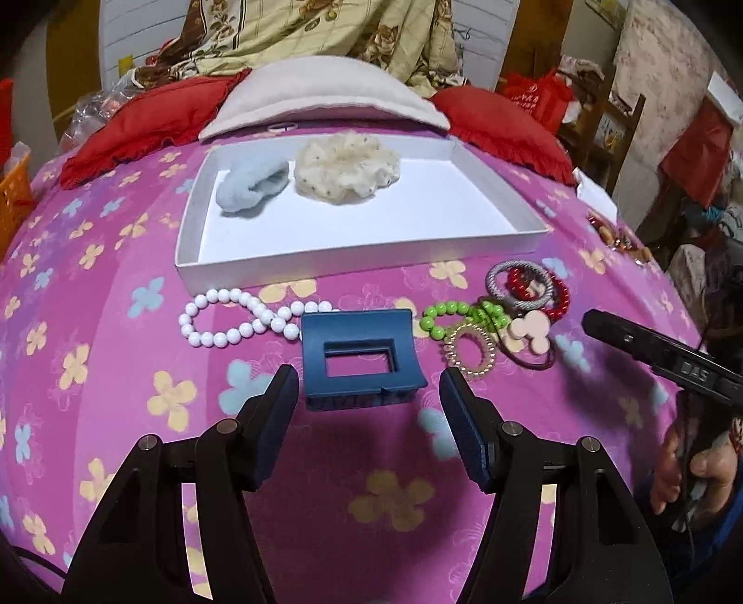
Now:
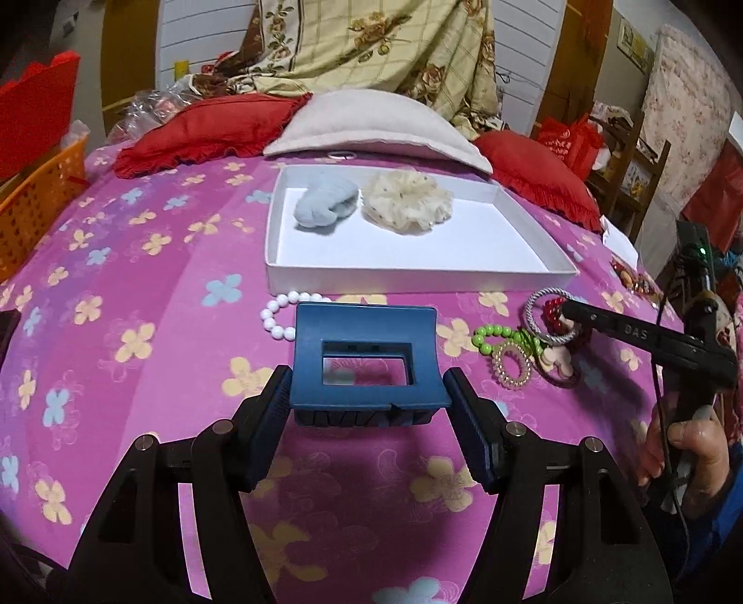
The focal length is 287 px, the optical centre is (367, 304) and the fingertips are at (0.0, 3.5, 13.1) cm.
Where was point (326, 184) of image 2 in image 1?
[247, 162]
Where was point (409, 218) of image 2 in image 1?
[344, 185]
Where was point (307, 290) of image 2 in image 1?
[225, 286]
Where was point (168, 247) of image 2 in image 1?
[100, 258]
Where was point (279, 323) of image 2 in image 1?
[196, 328]
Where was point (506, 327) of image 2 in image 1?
[462, 304]
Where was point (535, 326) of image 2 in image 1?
[500, 295]
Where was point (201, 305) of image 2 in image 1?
[128, 316]
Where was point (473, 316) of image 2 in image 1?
[422, 293]
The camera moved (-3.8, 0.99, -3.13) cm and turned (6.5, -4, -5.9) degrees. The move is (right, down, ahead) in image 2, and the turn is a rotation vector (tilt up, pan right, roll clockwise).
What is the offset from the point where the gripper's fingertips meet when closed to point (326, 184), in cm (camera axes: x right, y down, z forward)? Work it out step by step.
In image 1: (247, 162)
Lens distortion: too large to triangulate
Estimated depth ≈ 27.4 cm
Right of the camera ≈ -4.2 cm
Down from the camera ≈ -12.3 cm
Offset = (right, down, depth) − fingertips = (-4.2, -12.3, 27.4) − (0.0, 3.5, 13.1) = (-4.2, -15.8, 14.3) cm
Is that point where the fingertips would close? no
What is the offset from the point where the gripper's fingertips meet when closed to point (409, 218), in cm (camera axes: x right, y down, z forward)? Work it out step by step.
In image 1: (344, 185)
Lens distortion: too large to triangulate
Estimated depth ≈ 28.5 cm
Right of the camera ≈ 4.4 cm
Down from the camera ≈ -8.9 cm
Offset = (right, down, depth) − fingertips = (4.4, -8.9, 28.5) − (0.0, 3.5, 13.1) = (4.4, -12.4, 15.4) cm
Is that point where the fingertips would close? no
